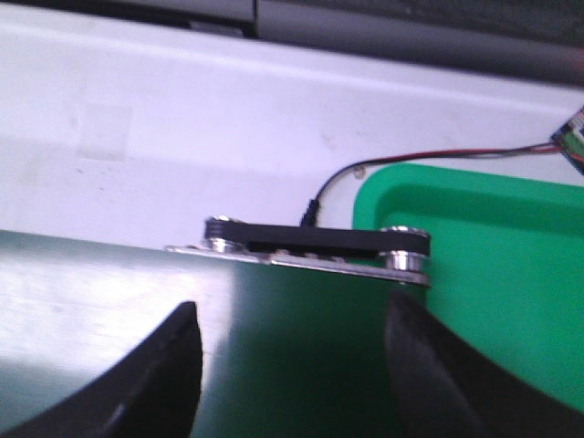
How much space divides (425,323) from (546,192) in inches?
9.05

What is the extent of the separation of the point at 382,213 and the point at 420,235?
5.7 cm

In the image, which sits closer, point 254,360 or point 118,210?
point 254,360

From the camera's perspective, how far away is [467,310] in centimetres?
28.6

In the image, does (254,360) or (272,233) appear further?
(272,233)

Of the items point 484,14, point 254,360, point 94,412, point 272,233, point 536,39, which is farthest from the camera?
point 536,39

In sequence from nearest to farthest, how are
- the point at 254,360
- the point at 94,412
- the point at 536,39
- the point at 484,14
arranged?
the point at 94,412, the point at 254,360, the point at 484,14, the point at 536,39

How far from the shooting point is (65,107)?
310 mm

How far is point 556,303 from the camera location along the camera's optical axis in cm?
29.1

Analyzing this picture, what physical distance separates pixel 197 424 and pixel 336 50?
0.28m

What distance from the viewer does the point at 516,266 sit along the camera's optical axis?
0.972 ft

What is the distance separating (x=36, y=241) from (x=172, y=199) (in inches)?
3.61

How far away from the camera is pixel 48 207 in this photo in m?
0.28

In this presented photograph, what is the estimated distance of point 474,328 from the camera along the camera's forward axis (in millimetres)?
283

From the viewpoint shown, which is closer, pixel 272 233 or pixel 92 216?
pixel 272 233

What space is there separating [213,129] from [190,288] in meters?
0.14

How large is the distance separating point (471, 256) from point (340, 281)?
12.3cm

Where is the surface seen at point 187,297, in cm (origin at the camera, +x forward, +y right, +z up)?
(20.8, -4.7, -4.1)

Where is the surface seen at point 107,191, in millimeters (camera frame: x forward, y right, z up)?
(288, -116, 11)

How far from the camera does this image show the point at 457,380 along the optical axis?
0.243 ft

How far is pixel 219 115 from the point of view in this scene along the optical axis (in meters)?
0.32

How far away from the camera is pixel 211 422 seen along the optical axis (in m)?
0.19

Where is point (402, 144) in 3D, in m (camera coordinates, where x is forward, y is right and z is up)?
(0.319, 0.081, 0.045)
